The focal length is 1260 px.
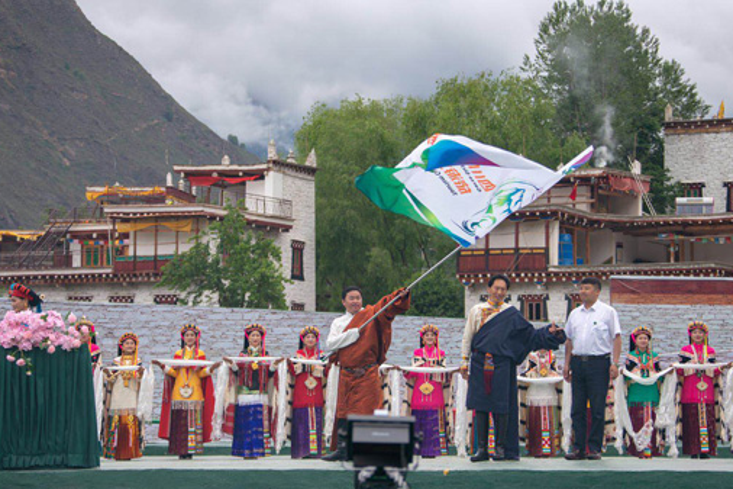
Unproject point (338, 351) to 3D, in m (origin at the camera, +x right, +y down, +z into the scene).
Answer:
(-0.29, 1.11, 13.03)

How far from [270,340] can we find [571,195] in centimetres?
2639

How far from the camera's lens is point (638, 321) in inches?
1116

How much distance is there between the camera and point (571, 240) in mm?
49240

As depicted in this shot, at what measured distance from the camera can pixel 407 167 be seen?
510 inches

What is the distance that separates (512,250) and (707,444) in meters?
34.3

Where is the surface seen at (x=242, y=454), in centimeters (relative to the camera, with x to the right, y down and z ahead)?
(-144, 245, 1468)

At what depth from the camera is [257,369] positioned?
15178 millimetres

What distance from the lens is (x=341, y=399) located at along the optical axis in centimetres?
1303

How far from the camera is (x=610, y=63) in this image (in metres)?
68.1

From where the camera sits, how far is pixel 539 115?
57.0 m

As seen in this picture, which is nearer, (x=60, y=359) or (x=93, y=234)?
(x=60, y=359)

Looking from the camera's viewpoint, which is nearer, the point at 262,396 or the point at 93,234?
the point at 262,396

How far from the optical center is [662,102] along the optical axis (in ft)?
222

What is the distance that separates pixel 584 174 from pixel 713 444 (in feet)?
125

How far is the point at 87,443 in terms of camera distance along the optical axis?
41.3 feet

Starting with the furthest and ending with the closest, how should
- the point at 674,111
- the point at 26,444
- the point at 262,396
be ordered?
the point at 674,111 → the point at 262,396 → the point at 26,444

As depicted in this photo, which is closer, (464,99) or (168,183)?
(464,99)

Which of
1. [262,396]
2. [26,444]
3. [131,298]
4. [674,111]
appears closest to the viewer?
[26,444]

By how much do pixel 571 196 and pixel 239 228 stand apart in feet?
43.9

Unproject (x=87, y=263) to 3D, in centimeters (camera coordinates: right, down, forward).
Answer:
(-1395, 94, 6310)

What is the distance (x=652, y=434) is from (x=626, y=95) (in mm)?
54092

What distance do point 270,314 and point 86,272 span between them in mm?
30080
